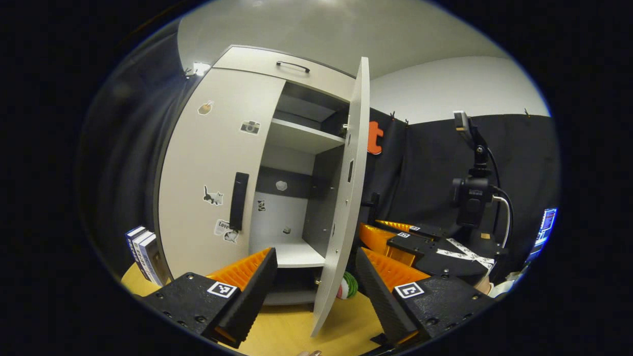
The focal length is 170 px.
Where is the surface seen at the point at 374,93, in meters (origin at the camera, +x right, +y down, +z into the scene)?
(0.713, -1.182, 1.674)

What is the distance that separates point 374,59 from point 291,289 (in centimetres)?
226.9

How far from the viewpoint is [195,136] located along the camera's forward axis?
30.1cm

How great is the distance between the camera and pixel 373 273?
0.310 feet

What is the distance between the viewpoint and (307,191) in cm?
76.7

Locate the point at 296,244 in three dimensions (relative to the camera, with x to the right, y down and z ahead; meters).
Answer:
(-0.086, 0.320, 0.640)

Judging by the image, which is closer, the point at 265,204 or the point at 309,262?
the point at 309,262

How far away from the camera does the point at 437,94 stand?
3.165 feet

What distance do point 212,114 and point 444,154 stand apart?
4.201 ft

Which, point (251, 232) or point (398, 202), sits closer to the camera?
point (251, 232)

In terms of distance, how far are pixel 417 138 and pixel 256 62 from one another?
123.1cm

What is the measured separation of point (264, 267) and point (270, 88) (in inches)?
18.26

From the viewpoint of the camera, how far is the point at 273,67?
382 mm

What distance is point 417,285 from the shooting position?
0.201ft

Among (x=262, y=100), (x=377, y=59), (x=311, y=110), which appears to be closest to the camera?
(x=262, y=100)

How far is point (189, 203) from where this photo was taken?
0.295 m

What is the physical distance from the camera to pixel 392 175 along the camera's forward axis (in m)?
1.106

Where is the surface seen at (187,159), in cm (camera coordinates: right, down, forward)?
(-30.3, -4.8, 29.4)

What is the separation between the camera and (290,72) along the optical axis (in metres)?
0.406

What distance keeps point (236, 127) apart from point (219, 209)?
228mm

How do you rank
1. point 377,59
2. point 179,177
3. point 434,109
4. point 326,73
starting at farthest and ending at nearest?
1. point 377,59
2. point 434,109
3. point 326,73
4. point 179,177

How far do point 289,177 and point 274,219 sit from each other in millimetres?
227
